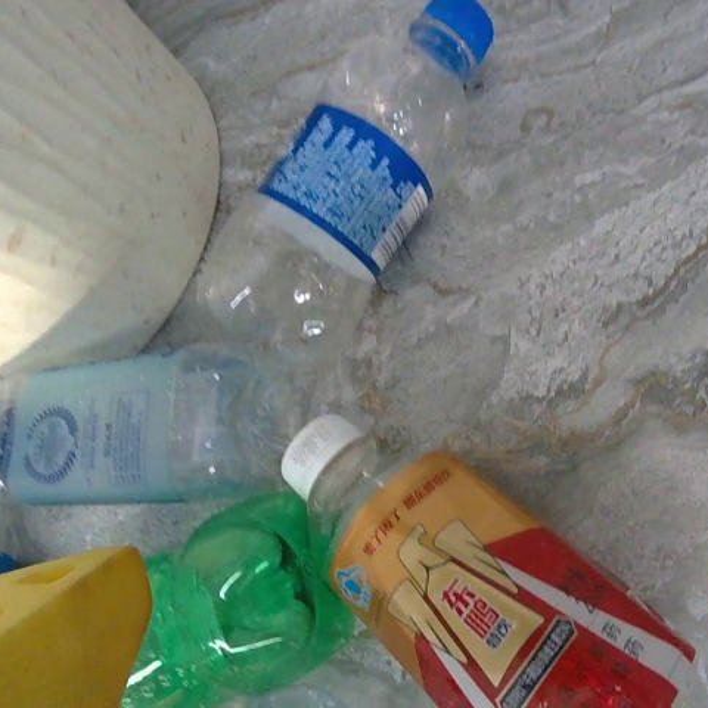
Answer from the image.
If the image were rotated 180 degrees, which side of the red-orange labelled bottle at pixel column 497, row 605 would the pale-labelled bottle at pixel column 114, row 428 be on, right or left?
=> right
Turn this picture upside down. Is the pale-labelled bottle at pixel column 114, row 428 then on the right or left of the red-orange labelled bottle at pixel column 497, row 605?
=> right
